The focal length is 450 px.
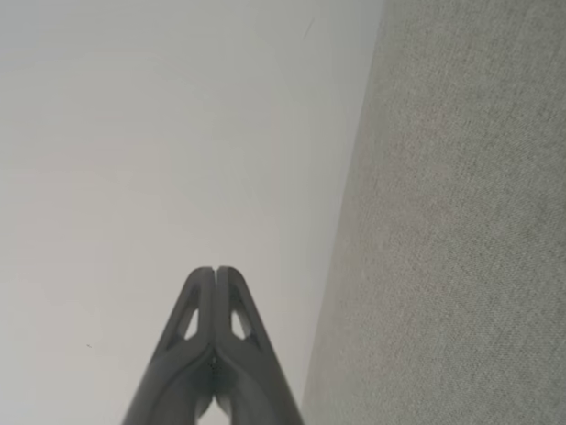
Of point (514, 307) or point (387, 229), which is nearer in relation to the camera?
point (514, 307)

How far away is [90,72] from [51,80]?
0.045 m

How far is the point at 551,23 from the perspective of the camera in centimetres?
17.4

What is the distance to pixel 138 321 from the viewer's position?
2.089 ft

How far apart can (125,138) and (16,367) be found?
15.89 inches

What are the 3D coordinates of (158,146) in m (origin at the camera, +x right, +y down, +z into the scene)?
(-0.149, -0.079, 0.529)

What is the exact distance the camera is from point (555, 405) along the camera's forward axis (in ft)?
0.574

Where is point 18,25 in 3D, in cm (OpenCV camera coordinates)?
(-27.9, -20.0, 44.0)

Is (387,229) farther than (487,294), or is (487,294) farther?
(387,229)

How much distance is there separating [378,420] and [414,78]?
0.730 ft

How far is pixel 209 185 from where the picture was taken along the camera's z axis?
56.1 cm

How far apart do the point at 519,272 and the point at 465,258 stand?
0.113ft

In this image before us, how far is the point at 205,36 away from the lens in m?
0.494

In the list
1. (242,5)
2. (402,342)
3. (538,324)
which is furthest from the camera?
(242,5)

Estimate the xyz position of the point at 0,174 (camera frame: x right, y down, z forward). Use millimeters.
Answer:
(-339, -45, 502)

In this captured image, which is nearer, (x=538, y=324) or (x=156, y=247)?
(x=538, y=324)

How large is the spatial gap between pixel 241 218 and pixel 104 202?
177mm

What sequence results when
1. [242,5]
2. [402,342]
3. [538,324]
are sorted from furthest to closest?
[242,5] > [402,342] > [538,324]

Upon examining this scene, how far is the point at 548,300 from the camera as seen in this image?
0.178 metres

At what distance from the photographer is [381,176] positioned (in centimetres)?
32.3

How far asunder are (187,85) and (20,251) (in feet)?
1.016

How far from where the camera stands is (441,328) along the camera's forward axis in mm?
244

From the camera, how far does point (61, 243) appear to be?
22.17 inches
